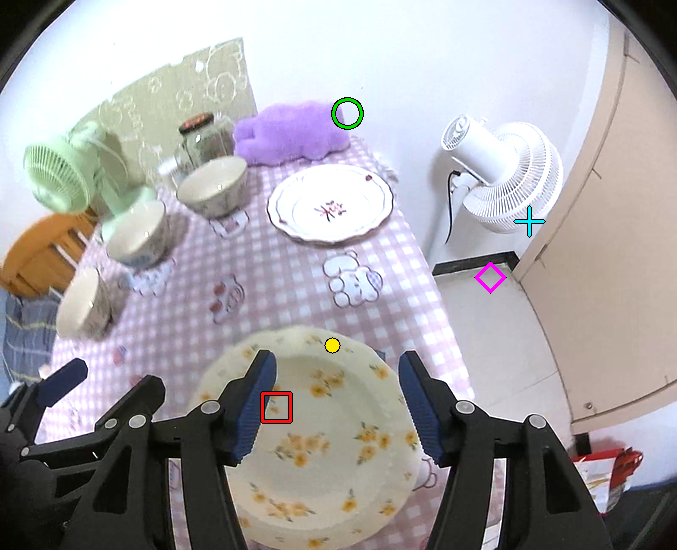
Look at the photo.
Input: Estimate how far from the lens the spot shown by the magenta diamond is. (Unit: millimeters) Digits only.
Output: 1130
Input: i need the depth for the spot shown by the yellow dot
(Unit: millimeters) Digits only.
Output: 226
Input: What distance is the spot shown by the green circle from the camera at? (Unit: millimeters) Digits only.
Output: 484
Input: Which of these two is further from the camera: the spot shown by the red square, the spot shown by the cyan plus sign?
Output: spot shown by the cyan plus sign
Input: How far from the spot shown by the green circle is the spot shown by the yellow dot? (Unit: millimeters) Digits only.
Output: 512
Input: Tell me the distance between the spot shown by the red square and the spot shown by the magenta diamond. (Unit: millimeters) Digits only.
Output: 1232
